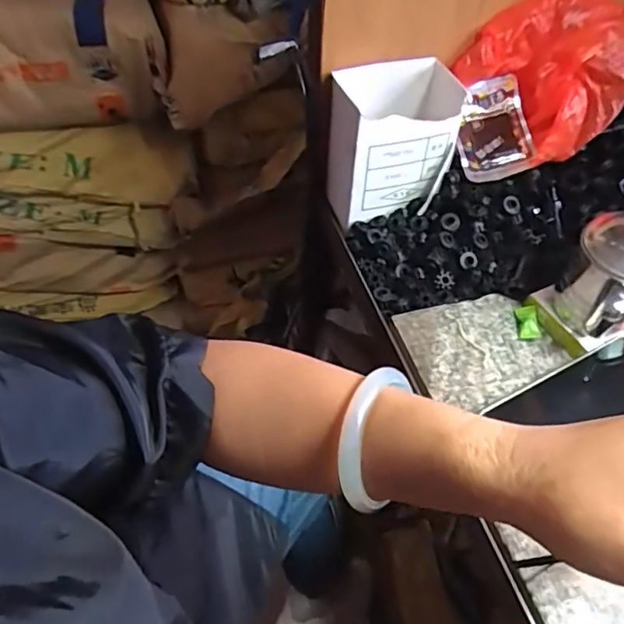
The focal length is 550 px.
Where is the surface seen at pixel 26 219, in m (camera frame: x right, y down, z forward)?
(-0.579, -0.188, 1.121)

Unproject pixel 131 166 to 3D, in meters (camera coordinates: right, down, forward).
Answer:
(-0.345, -0.278, 1.060)

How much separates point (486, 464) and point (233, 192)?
1.020 metres

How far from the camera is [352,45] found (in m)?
0.563

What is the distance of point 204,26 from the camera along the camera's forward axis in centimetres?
97.6

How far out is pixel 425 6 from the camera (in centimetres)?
55.9

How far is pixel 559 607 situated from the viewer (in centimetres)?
37.0

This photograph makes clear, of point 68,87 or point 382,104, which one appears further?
point 68,87

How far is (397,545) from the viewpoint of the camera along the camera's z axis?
1027 millimetres

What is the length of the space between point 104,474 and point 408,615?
84.9cm

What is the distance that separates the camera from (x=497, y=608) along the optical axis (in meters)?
0.880

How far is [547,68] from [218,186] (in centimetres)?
73.3

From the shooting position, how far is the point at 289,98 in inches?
40.07

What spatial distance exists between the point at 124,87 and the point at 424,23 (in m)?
0.562

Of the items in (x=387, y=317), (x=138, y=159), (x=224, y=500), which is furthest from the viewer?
(x=138, y=159)

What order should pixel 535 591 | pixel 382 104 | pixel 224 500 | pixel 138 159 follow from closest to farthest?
pixel 535 591 < pixel 224 500 < pixel 382 104 < pixel 138 159

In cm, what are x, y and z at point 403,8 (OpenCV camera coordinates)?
(9.1, -30.2, 55.3)

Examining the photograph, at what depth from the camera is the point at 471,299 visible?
21.98 inches

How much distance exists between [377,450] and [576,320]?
13.46 inches

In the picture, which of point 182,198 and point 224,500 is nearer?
point 224,500

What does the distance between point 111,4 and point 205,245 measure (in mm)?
494

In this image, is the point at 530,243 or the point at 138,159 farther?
the point at 138,159

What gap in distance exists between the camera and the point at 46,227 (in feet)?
3.735
